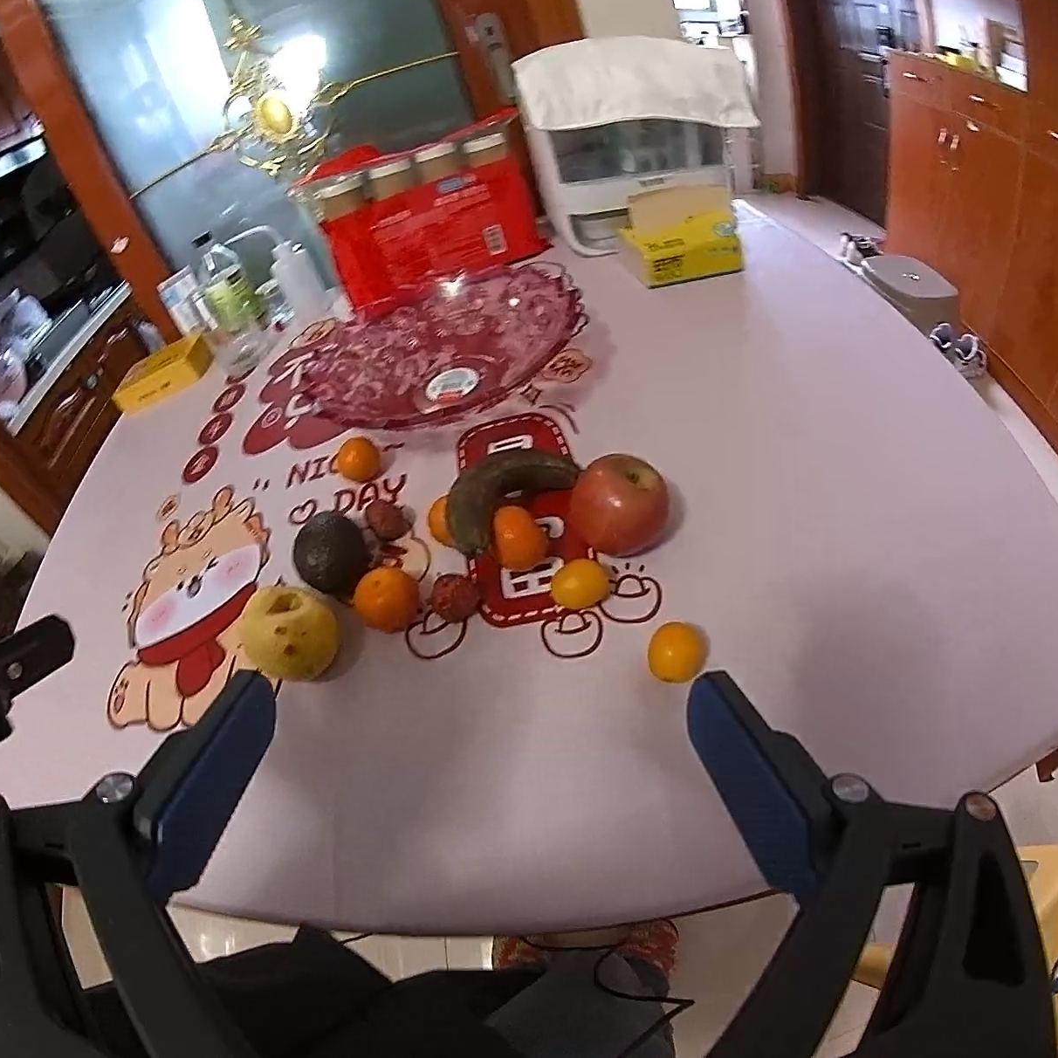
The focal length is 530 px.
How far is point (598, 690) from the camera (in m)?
0.304
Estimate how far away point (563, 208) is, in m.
0.594
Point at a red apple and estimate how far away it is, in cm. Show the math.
Pixel: (617, 511)
Edge pixels: (607, 553), (632, 457)
Size in pixels = sqrt((632 - 607)^2 + (553 - 457)^2) = 99 px
Real size ≈ 6.5 cm
Distance = focal length * real size / size in pixels = 530 * 6.5 / 99 = 34.8 cm
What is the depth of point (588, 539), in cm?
34.5
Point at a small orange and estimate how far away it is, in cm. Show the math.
Pixel: (520, 543)
Edge pixels: (520, 506), (520, 571)
Size in pixels = 571 - 506 = 65 px
Real size ≈ 4.2 cm
Distance = focal length * real size / size in pixels = 530 * 4.2 / 65 = 34.2 cm
